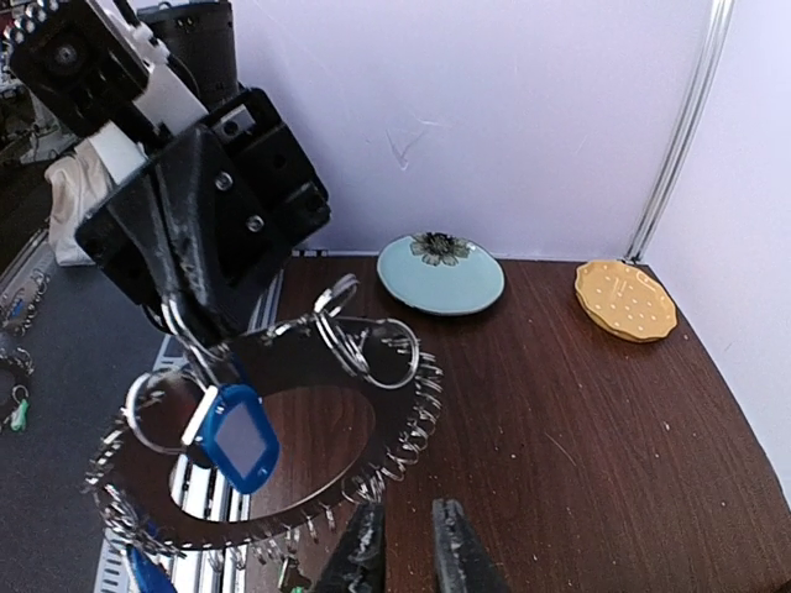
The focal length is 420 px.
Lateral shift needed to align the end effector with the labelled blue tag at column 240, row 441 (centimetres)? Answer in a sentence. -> The TCP must translate sideways to align with the labelled blue tag at column 240, row 441, by 4.4 centimetres left.
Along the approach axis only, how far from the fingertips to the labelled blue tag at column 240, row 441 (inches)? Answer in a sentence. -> In the pointing direction, the distance still to close between the jaws and the labelled blue tag at column 240, row 441 is 0.5 inches.
